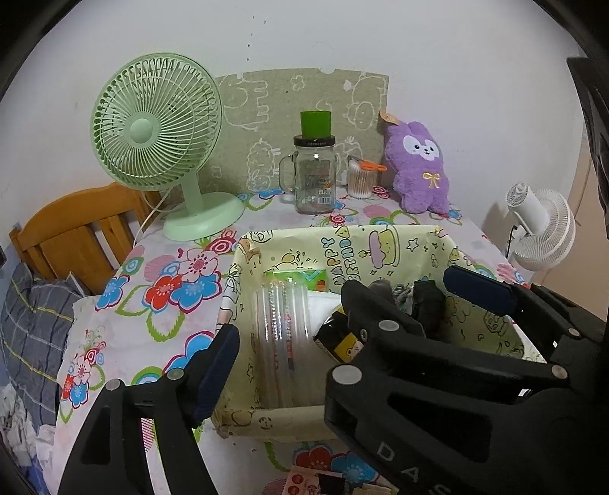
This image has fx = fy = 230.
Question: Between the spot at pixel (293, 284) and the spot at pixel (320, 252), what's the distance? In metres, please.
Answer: approx 0.044 m

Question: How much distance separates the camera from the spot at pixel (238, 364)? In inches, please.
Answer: Approximately 4.9 in.

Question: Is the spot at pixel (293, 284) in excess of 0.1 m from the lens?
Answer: Yes

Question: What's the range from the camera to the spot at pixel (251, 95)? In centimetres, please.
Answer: 37.9 cm from the camera.

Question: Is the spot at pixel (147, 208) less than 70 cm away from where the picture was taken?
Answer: Yes

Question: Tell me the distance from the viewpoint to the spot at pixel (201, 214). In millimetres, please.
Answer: Maybe 399 mm.

